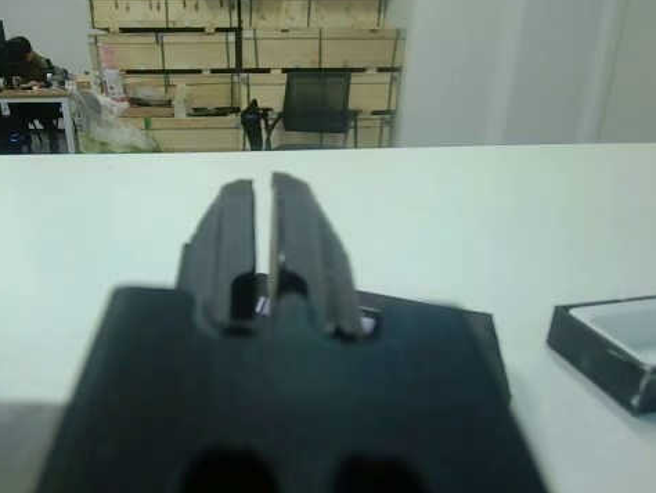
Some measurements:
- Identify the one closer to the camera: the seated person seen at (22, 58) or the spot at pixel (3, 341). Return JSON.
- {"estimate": "spot at pixel (3, 341)"}
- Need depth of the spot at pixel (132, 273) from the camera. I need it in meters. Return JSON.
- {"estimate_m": 0.267}
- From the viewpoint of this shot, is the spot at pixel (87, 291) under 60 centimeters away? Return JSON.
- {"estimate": true}
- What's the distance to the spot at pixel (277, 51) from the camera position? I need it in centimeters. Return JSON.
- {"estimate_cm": 281.8}
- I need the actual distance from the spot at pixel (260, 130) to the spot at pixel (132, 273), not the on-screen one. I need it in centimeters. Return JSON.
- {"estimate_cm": 258.6}
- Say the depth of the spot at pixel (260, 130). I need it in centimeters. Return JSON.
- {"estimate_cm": 270.3}
